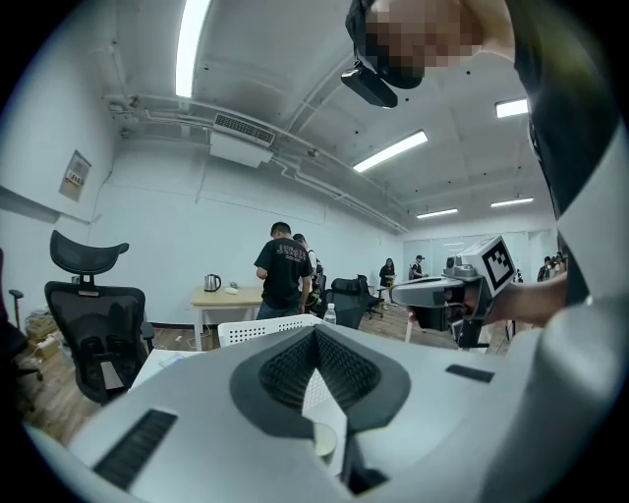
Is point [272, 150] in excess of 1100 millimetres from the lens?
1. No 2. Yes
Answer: 2
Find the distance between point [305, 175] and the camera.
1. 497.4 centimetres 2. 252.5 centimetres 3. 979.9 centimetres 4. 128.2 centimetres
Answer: 2
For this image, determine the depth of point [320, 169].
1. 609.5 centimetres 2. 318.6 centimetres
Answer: 2
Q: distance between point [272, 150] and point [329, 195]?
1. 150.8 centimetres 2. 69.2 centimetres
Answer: 1
